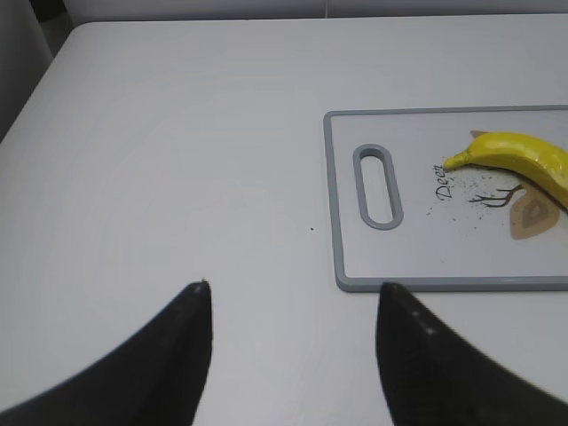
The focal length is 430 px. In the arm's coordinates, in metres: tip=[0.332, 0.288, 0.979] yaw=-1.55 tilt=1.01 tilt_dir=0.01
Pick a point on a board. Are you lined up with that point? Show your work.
Board: at (334, 203)
Where the gripper would land, going straight down: below the image
Gap right in the image ≈ 0.047 m
Gap up in the image ≈ 0.209 m
Image right, in the arm's axes = (cos(yaw), sin(yaw)) = (cos(-1.55), sin(-1.55)) = (0.021, -1.000)
Image up, in the arm's axes = (-sin(yaw), cos(yaw)) = (1.000, 0.021)
Move = gap right × image right + gap up × image up = 0.047 × (0.021, -1.000) + 0.209 × (1.000, 0.021) = (0.210, -0.043) m
Goal = tip + move = (0.332, 0.288) + (0.210, -0.043) = (0.542, 0.245) m
Distance to move = √(0.210² + (-0.043)²) = 0.214 m
Lined up (within 0.02 m)? 0.214 ≥ 0.02, so no
